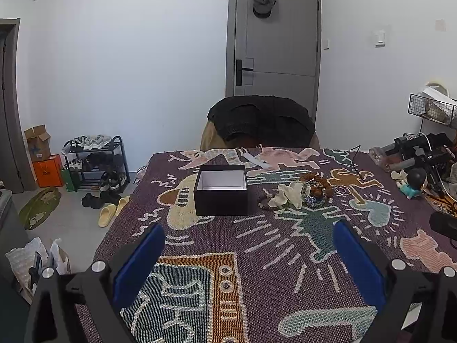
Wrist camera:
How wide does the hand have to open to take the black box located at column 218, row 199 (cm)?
10.2 centimeters.
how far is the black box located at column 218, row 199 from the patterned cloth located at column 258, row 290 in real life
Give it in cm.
19.2 centimeters.
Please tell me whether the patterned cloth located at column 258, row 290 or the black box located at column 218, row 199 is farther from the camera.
The black box.
